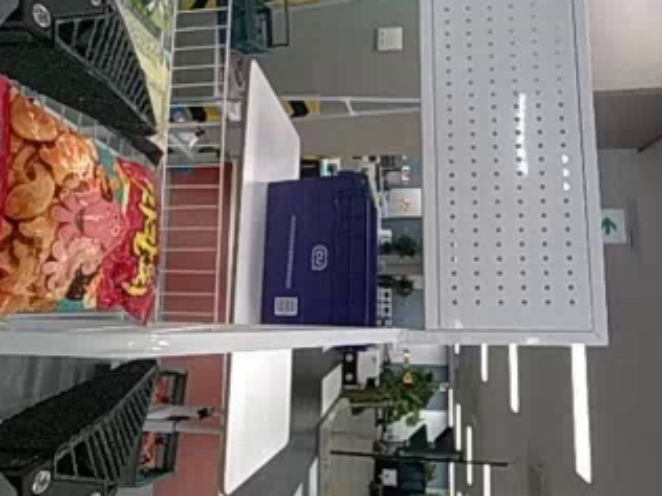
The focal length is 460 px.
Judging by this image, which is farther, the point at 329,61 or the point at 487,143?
the point at 329,61

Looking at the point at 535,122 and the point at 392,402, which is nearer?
the point at 535,122

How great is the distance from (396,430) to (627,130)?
6751 mm

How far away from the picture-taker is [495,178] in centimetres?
50.6

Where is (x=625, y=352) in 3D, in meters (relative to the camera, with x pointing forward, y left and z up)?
(2.974, -1.948, -0.694)

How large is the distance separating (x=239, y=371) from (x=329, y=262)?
1.317 ft

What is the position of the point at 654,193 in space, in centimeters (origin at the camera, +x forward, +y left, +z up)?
(265.1, -191.7, 32.3)

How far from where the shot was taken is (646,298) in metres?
2.729

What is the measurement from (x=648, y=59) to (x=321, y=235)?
1.869 meters

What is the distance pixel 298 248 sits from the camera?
4.602 ft

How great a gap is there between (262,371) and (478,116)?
105.3 cm

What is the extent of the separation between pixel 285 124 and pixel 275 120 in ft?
0.420

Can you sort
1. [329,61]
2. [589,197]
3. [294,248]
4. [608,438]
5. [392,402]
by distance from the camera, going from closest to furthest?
[589,197], [294,248], [329,61], [608,438], [392,402]

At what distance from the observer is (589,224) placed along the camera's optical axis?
483mm

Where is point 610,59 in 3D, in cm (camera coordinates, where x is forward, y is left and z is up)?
(211.8, -132.5, 89.5)

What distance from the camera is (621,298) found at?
119.77 inches

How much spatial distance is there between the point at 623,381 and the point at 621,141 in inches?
62.22

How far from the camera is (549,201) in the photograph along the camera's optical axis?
49.3 cm

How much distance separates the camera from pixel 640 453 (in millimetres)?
2775

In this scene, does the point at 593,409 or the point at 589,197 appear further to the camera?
the point at 593,409

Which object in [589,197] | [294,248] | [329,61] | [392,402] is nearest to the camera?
[589,197]

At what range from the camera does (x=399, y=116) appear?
2416 millimetres

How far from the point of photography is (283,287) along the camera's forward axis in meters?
1.390
